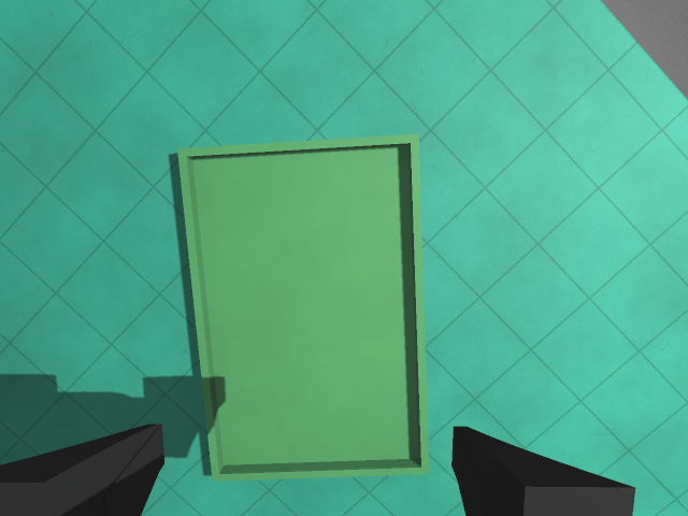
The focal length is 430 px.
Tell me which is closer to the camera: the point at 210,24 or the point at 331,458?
the point at 210,24

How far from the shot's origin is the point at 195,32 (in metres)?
0.227

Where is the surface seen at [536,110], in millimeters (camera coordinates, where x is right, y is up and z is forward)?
(101, 77, 228)

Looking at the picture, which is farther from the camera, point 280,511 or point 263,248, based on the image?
point 280,511

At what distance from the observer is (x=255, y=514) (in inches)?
10.44

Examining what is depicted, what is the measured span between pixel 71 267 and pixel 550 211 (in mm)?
268

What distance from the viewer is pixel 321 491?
0.262 metres

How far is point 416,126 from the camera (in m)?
0.231

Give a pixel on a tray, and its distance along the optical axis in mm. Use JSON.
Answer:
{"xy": [310, 306], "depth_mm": 243}

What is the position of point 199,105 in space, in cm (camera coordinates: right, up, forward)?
(-7.7, 8.1, 23.2)

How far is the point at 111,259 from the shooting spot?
245 millimetres

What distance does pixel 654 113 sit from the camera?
8.91 inches

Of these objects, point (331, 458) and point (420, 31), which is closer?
point (420, 31)

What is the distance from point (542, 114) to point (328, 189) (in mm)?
119

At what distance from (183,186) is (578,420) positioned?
10.12 inches

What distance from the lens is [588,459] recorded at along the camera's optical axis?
25.4cm

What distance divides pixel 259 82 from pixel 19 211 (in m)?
0.153

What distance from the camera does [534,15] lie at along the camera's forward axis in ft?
0.727
